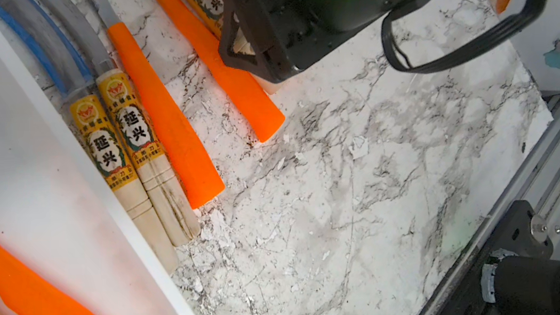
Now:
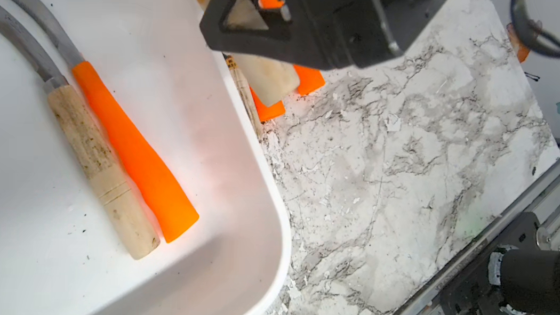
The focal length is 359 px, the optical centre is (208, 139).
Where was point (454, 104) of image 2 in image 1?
[428, 99]
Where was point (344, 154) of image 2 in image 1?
[306, 205]
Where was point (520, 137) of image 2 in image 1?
[506, 112]
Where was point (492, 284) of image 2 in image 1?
[486, 302]
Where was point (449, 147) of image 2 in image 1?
[427, 153]
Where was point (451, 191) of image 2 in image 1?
[433, 204]
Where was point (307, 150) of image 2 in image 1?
[260, 216]
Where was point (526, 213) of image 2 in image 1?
[518, 203]
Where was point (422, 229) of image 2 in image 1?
[405, 261]
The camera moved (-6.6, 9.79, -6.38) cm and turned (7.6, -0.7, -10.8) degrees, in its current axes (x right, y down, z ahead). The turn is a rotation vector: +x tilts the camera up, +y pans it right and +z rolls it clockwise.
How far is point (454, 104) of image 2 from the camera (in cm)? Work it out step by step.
Same point in image 1: (428, 99)
Lens distortion: small
Corrected for the turn = (428, 99) rotated by (-7.6, 0.7, 10.8) degrees = (434, 189)
Disparity in y = 189 - 104 = 85 px
Pixels from centre = 189 - 139 = 50 px
Depth = (focal length * move down - pixels from centre * move ahead) / disparity = (359 * 9.79 - 50 * (-6.38)) / 85 = (3514.61 - (-319)) / 85 = 3833.61 / 85 = 45.1 cm
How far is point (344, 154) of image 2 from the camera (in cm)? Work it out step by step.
Same point in image 1: (306, 205)
Lens distortion: small
Corrected for the turn = (306, 205) rotated by (-7.6, 0.7, 10.8) degrees = (295, 274)
Disparity in y = 274 - 154 = 120 px
Pixels from centre = 274 - 139 = 135 px
Depth = (focal length * move down - pixels from centre * move ahead) / disparity = (359 * 9.79 - 135 * (-6.38)) / 120 = (3514.61 - (-861.3)) / 120 = 4375.91 / 120 = 36.5 cm
